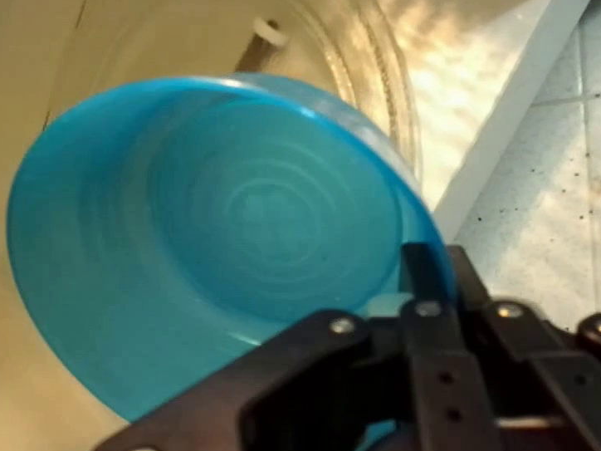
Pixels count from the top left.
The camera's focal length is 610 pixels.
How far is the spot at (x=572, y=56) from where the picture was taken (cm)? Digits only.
25.0
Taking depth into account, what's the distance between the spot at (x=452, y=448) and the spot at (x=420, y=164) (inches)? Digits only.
6.6
